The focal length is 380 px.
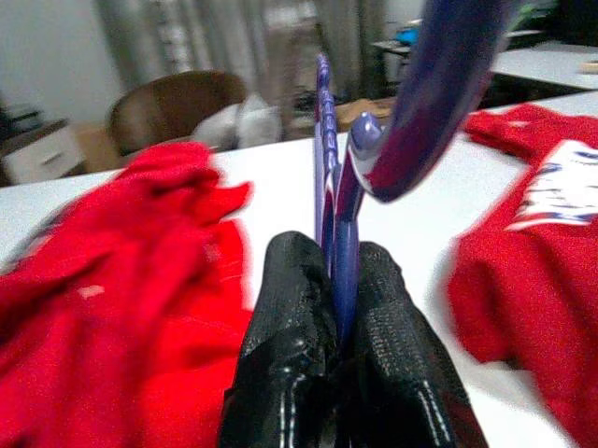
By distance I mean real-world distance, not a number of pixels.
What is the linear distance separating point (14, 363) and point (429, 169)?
24.2 cm

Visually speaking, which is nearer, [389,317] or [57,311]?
[389,317]

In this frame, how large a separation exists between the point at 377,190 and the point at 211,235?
1.154 feet

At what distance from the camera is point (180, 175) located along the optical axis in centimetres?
36.9

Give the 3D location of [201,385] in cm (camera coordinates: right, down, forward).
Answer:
(-4.7, 7.8, 18.2)

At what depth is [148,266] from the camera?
26.2 cm

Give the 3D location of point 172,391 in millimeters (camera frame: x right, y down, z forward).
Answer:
(-62, 83, 185)

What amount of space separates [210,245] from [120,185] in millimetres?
89

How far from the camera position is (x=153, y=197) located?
0.306 metres

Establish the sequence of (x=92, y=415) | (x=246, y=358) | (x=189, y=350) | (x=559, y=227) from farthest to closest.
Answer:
1. (x=559, y=227)
2. (x=189, y=350)
3. (x=92, y=415)
4. (x=246, y=358)

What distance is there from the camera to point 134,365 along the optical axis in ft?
0.645

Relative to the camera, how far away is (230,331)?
0.220 metres

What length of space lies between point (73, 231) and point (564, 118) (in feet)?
1.863

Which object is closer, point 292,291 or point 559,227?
point 292,291

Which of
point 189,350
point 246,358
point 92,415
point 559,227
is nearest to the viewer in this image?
point 246,358

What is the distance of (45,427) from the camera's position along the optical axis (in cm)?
16.6

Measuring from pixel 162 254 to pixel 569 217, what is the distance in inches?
11.83

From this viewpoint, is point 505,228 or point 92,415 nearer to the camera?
point 92,415

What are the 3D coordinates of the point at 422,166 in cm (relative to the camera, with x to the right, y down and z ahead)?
(1.6, -0.7, 5.0)

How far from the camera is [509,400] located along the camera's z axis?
203mm

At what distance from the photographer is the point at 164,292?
0.795 ft

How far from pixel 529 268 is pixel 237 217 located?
309 mm

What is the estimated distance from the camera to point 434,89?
4.4 centimetres
